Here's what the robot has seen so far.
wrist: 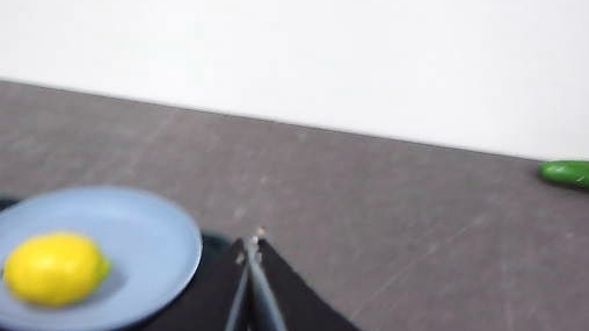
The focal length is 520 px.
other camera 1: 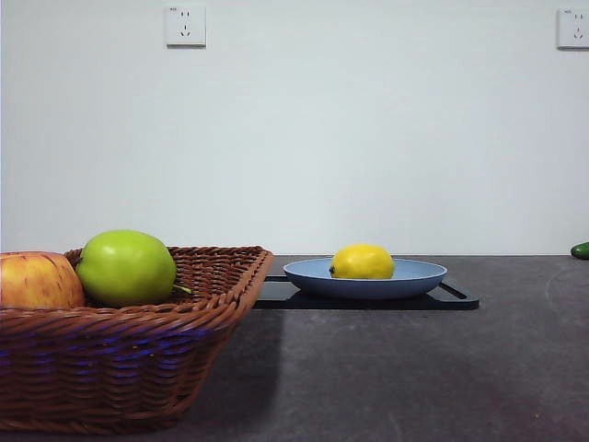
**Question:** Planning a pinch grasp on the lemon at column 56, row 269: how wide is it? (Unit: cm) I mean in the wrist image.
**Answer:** 5.7 centimeters

